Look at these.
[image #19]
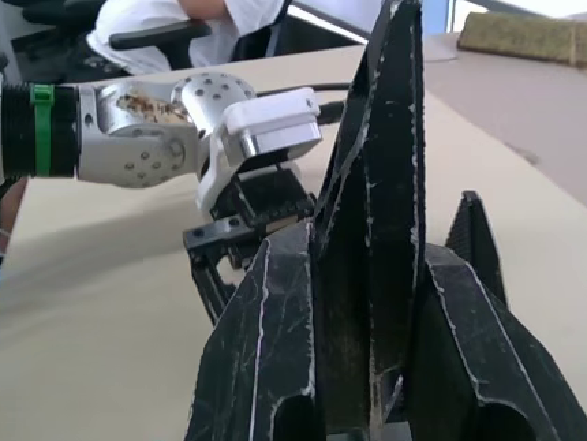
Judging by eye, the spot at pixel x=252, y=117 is 0.24 metres from the camera.
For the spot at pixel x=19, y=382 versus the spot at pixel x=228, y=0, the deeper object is the spot at pixel x=228, y=0.
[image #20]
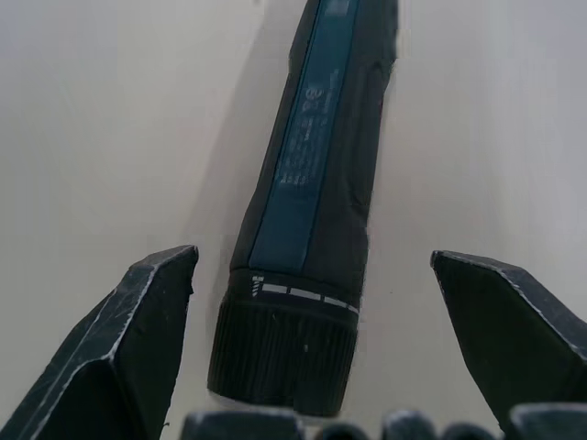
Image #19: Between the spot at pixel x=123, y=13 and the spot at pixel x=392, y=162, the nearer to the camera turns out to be the spot at pixel x=392, y=162.
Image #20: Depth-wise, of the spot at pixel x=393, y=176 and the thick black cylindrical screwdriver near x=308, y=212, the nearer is the thick black cylindrical screwdriver near x=308, y=212.
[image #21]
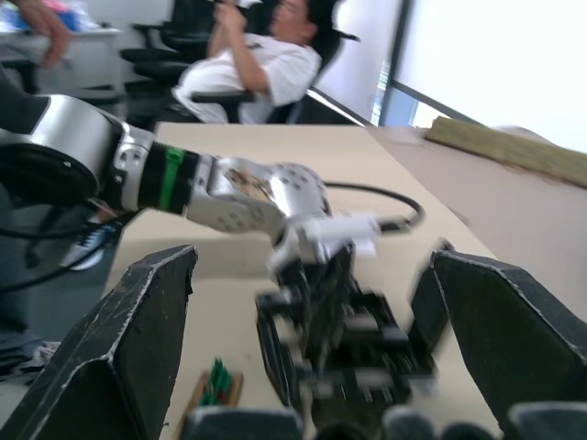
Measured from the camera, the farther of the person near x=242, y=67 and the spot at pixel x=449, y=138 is the person near x=242, y=67.
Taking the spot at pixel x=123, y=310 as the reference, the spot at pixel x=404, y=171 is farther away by 0.50 metres.
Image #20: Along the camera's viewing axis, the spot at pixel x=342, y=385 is 0.09 metres out.
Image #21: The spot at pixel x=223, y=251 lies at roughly 0.36 metres from the camera.
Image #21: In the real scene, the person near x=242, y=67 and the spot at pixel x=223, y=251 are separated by 1.00 metres, point to point.
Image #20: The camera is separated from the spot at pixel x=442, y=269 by 0.10 metres.
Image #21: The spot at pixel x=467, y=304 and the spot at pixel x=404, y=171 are 0.50 metres apart.
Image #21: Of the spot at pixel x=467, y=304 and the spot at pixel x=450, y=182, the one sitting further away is the spot at pixel x=450, y=182.
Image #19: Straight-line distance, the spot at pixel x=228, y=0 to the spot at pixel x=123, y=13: 0.25 metres.
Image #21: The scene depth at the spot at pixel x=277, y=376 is 0.19 metres.
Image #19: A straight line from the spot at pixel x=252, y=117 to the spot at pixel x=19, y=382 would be 0.18 metres long.
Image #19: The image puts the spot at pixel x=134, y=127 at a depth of 0.31 metres.
